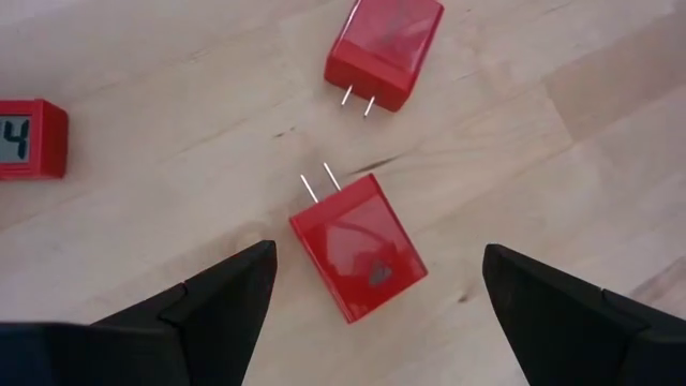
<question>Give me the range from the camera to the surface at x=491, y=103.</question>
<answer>211 mm</answer>
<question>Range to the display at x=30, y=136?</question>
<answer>154 mm</answer>
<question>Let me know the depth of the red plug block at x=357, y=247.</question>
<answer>159 mm</answer>
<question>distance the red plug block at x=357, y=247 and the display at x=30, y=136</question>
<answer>155 mm</answer>
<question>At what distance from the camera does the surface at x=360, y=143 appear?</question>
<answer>193 mm</answer>
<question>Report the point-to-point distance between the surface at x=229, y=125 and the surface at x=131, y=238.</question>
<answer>73 mm</answer>
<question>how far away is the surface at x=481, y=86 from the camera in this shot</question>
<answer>211 mm</answer>
